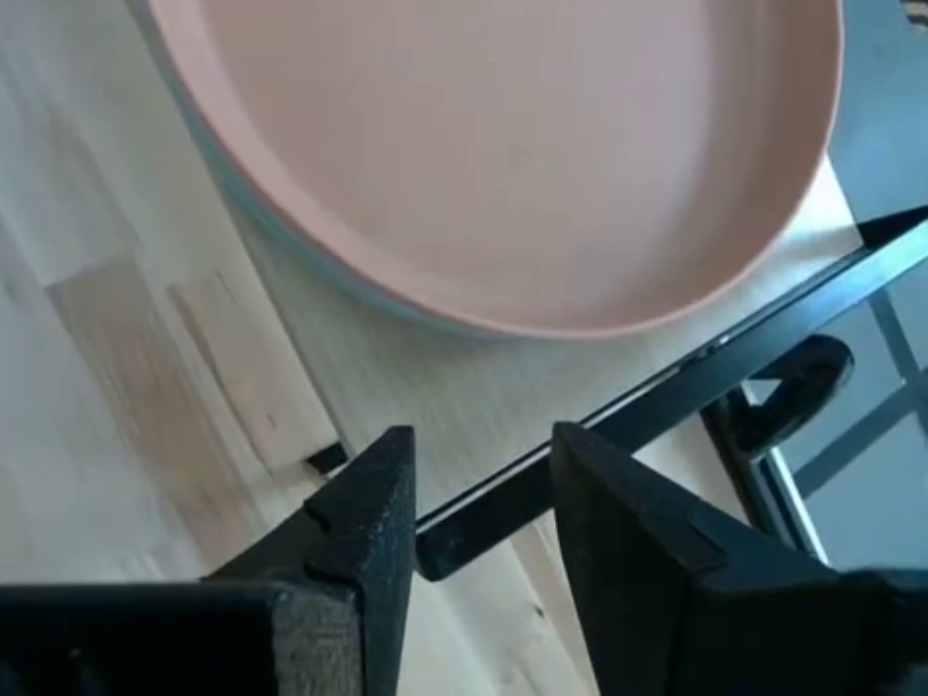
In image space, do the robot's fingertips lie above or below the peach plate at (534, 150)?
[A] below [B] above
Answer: [A]
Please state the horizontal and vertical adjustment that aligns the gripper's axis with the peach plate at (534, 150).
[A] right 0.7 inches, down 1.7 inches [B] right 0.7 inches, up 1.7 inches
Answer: [B]
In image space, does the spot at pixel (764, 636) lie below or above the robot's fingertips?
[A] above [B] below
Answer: [B]
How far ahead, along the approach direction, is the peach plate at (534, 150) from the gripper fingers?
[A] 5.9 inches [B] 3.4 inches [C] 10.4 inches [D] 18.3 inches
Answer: [B]
